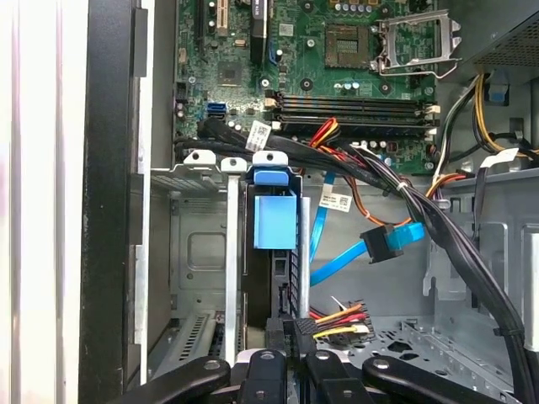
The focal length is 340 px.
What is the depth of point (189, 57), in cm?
30.2
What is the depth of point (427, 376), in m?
0.101
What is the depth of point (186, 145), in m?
0.263
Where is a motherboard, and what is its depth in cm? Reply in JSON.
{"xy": [283, 63], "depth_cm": 30.9}
